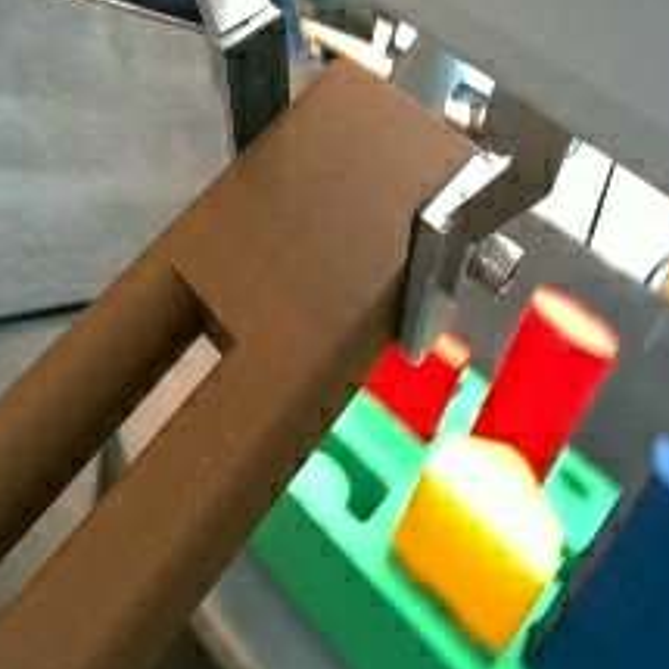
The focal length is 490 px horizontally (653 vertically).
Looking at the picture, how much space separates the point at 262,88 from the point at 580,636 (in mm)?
212

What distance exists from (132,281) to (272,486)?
5.3 cm

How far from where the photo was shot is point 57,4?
1.291ft

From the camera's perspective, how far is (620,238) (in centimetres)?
206.8

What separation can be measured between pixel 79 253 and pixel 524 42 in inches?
14.91

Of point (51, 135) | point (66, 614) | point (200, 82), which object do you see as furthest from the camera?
point (200, 82)

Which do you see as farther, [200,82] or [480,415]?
[200,82]

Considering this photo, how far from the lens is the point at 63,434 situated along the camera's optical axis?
114 millimetres

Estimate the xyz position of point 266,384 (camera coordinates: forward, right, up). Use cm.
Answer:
(11.0, -1.6, -0.9)

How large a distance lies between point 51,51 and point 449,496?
39.8 cm

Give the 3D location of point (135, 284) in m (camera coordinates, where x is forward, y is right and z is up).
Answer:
(0.122, -0.051, 0.010)

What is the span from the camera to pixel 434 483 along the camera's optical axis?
22.6 cm

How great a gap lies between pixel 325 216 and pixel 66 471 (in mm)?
82

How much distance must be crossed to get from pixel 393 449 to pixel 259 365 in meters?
0.22

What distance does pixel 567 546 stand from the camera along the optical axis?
0.32 meters

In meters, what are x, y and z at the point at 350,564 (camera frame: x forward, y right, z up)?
(0.246, 0.008, -0.087)

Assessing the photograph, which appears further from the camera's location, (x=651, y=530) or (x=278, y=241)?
(x=651, y=530)

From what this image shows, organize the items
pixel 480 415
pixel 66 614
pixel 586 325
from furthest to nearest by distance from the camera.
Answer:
1. pixel 480 415
2. pixel 586 325
3. pixel 66 614

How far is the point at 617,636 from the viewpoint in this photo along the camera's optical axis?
20.2 centimetres

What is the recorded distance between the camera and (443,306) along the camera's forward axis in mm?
129

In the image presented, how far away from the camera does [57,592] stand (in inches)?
3.71

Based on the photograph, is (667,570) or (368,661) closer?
(667,570)

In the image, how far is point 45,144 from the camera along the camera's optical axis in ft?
1.20
